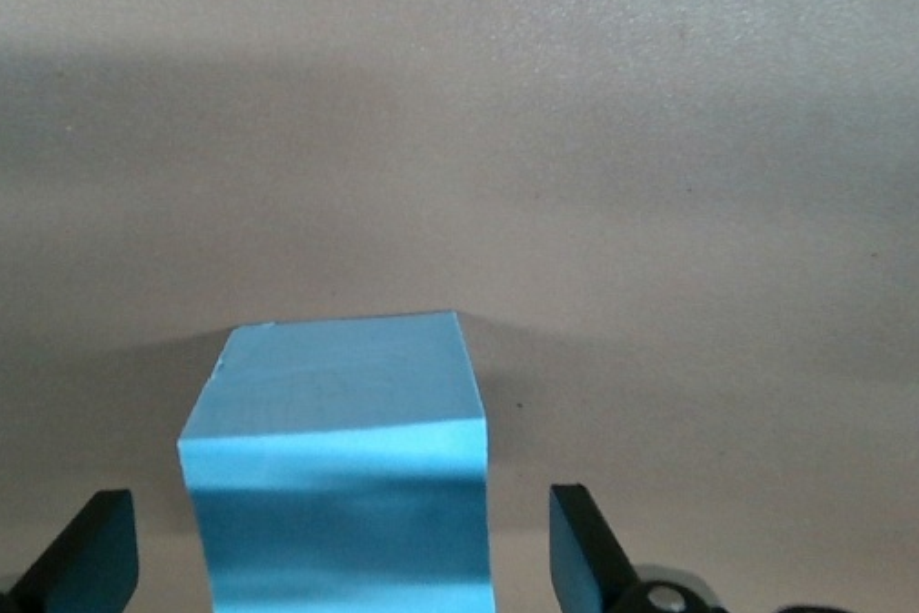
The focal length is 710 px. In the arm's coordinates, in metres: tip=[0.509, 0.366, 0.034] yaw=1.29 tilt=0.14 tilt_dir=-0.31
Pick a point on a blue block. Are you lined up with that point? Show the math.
Blue block: pixel (343, 506)
Going straight down, the gripper lands at: (344, 501)
Gap right in the picture ≈ 0.003 m
Gap up in the picture ≈ 0.016 m
Picture right, in the arm's axes = (cos(yaw), sin(yaw)) = (cos(1.29), sin(1.29)) = (0.277, 0.961)
Picture up, in the arm's axes = (-sin(yaw), cos(yaw)) = (-0.961, 0.277)
Move = gap right × picture right + gap up × picture up = 0.003 × (0.277, 0.961) + 0.016 × (-0.961, 0.277) = (-0.015, 0.007) m
New position = tip + move = (0.509, 0.366) + (-0.015, 0.007) = (0.494, 0.373) m
Distance to move = √((-0.015)² + 0.007²) = 0.017 m
Lined up (within 0.02 m)? 0.017 < 0.02, so yes
